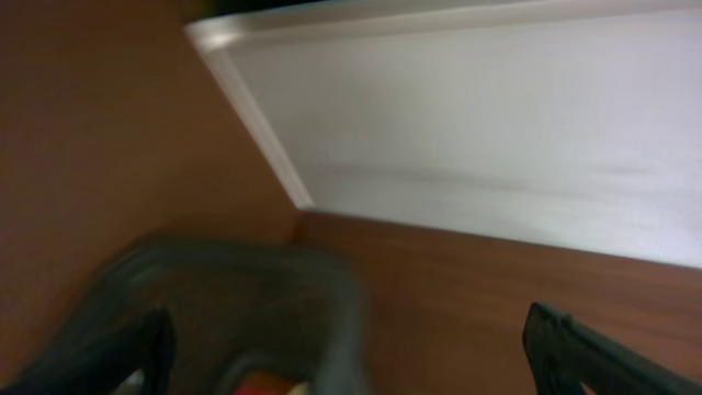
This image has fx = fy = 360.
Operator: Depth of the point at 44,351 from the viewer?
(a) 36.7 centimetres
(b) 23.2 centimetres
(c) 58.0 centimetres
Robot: a
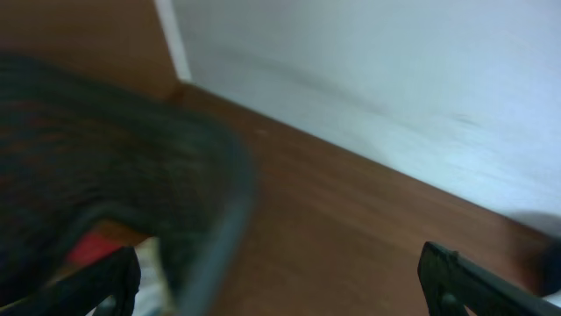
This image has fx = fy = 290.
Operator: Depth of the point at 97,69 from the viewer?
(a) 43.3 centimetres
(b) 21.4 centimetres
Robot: a
